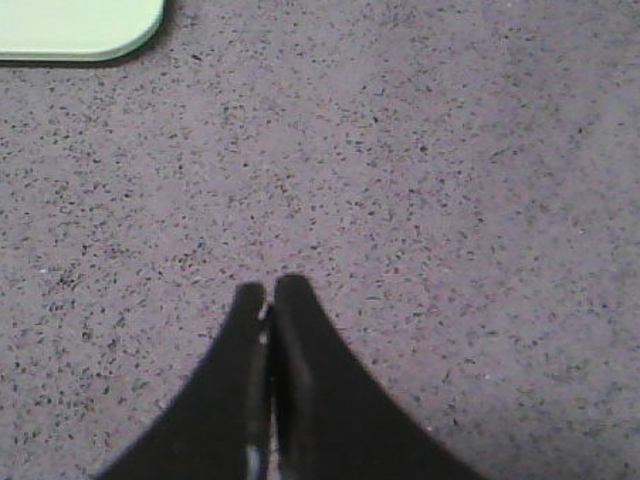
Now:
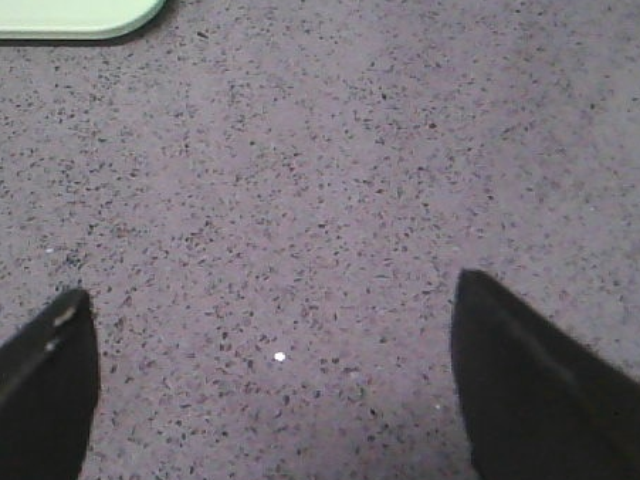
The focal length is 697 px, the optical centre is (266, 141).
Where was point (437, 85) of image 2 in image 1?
[428, 109]
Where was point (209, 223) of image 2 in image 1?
[202, 244]
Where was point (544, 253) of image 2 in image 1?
[533, 276]
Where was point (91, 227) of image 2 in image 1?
[85, 248]
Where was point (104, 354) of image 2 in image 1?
[97, 375]
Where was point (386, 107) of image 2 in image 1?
[378, 130]
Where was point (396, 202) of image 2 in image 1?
[388, 224]
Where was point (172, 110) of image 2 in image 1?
[166, 131]
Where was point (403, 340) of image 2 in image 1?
[395, 362]
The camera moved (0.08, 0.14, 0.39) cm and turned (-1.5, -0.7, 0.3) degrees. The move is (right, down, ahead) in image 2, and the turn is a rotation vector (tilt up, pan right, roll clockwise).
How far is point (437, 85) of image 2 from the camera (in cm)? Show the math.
Match in image 1: (428, 109)
Lens distortion: small
Without the rotation = (428, 109) rotated by (1.5, 0.7, -0.3) degrees = (437, 90)
Disparity in y = 90 − 85 = 5 px, too small to triangulate
Depth by eye ≈ 33.2 cm
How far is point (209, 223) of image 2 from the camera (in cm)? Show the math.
Match in image 1: (202, 244)
Lens distortion: small
Without the rotation = (202, 244) rotated by (1.5, 0.7, -0.3) degrees = (211, 226)
Disparity in y = 226 − 223 = 3 px, too small to triangulate
Depth by eye ≈ 29.5 cm
